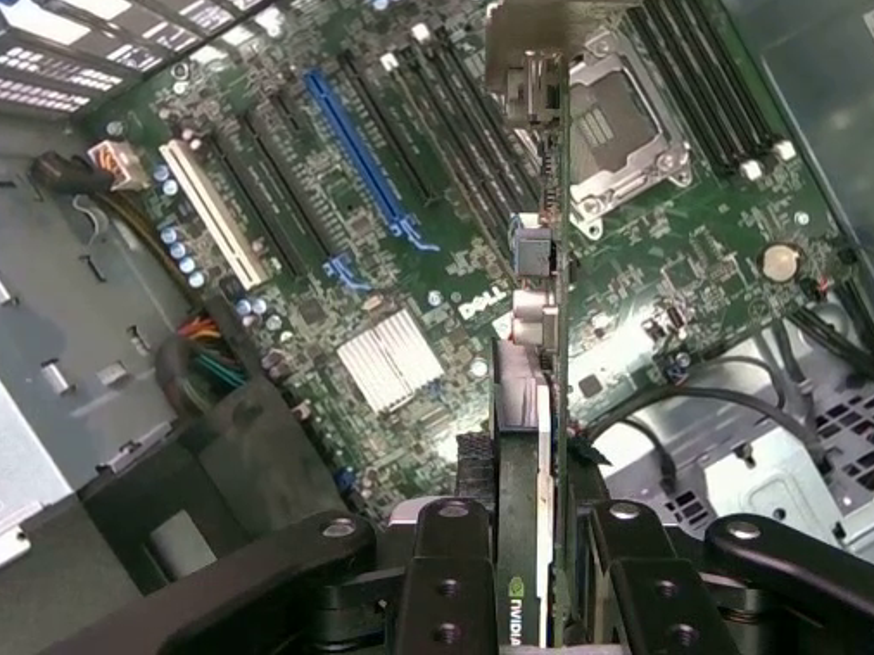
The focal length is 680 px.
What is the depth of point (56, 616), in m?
0.225
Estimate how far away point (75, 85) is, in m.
0.321
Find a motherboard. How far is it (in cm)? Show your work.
Pixel: (329, 170)
Endpoints: (226, 301), (736, 34)
Size in pixels = sqrt((736 - 226)^2 + (301 - 34)^2) = 576 px
Physical size: about 30.8 cm
Depth = focal length * physical size / size in pixels = 680 * 30.8 / 576 = 36.4 cm
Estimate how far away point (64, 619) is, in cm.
22.5
